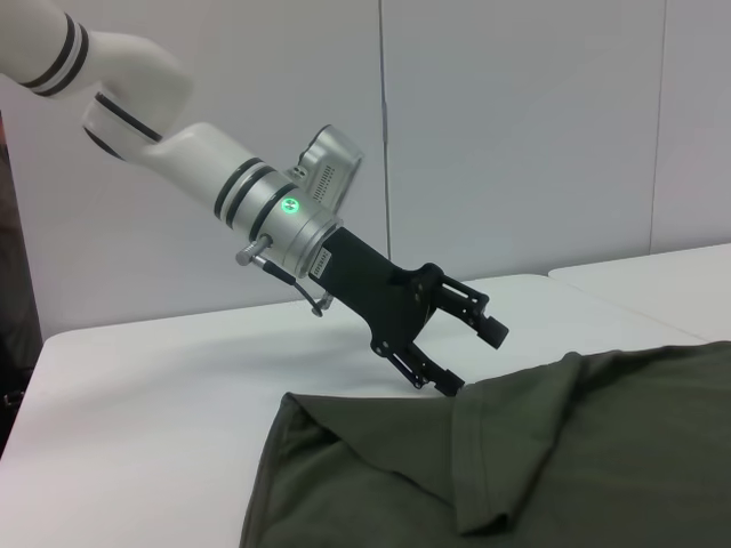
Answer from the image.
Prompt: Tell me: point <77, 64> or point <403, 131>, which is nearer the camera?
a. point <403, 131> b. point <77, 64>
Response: b. point <77, 64>

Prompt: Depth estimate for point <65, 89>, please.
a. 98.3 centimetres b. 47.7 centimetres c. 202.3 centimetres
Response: b. 47.7 centimetres

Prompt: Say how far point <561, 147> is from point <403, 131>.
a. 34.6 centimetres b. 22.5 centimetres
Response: b. 22.5 centimetres

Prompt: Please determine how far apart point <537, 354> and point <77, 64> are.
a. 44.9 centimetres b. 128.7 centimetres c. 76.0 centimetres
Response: a. 44.9 centimetres

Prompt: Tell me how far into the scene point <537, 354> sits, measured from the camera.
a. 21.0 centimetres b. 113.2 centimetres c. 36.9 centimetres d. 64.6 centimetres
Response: d. 64.6 centimetres

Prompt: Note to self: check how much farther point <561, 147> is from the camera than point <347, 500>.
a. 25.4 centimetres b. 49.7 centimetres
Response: b. 49.7 centimetres

